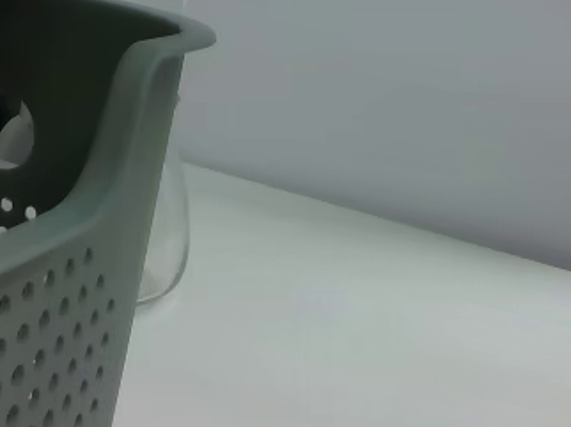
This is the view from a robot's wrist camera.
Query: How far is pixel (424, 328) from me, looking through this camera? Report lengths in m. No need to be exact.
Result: approximately 0.66 m
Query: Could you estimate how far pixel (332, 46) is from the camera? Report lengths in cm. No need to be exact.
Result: approximately 88 cm
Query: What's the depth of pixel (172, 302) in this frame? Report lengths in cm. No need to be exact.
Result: approximately 62 cm
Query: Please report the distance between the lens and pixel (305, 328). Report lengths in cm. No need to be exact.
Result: approximately 62 cm
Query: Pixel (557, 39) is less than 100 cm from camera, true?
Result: yes
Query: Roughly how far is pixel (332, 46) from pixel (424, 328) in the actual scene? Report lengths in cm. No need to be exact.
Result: approximately 30 cm
